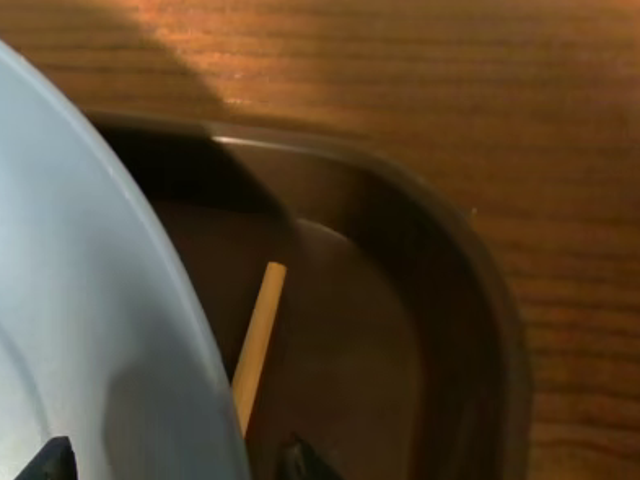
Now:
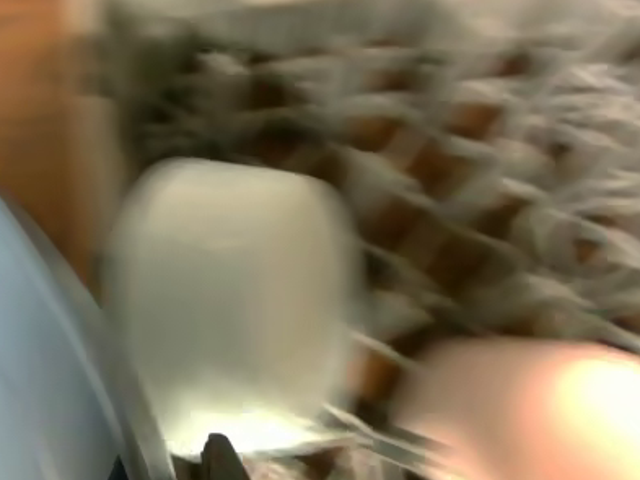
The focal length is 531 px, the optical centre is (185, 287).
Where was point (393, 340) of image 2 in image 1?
out of view
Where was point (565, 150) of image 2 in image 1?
out of view
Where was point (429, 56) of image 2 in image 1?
out of view
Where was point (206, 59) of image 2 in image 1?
out of view
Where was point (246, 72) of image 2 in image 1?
out of view
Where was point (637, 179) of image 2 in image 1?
out of view
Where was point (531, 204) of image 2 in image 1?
out of view
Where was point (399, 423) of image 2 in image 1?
out of view
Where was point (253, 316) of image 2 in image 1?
out of view
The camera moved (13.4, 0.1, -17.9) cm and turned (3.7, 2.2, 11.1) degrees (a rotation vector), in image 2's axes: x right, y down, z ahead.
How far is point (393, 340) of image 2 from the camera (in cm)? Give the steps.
Match in image 1: out of view, so can't triangulate
Estimated depth ≈ 27.0 cm
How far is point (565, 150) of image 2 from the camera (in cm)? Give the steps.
Match in image 1: out of view, so can't triangulate
Estimated depth ≈ 26.9 cm
